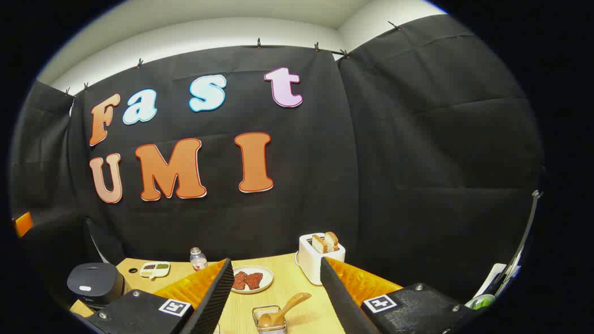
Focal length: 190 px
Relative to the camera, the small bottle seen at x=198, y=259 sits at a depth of 49.6 centimeters.
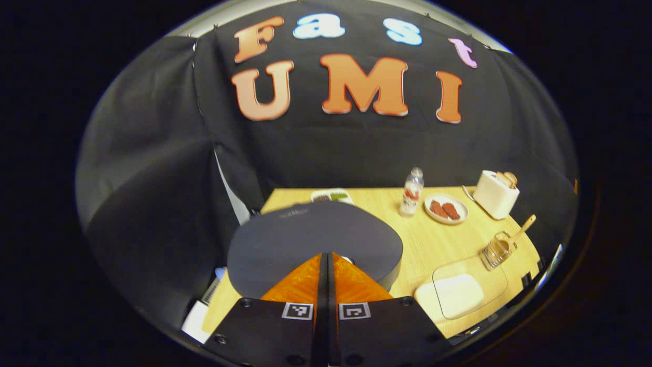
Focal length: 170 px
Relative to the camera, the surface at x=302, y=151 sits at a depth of 75.6 centimeters.
